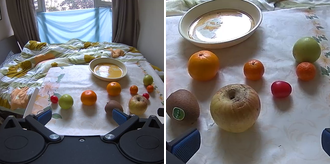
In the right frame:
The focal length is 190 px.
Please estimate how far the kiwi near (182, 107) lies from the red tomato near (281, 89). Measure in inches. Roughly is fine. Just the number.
6
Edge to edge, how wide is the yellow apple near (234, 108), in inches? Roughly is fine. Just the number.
3
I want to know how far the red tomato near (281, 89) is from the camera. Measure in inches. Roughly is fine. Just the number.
12
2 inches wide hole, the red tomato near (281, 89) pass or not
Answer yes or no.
yes
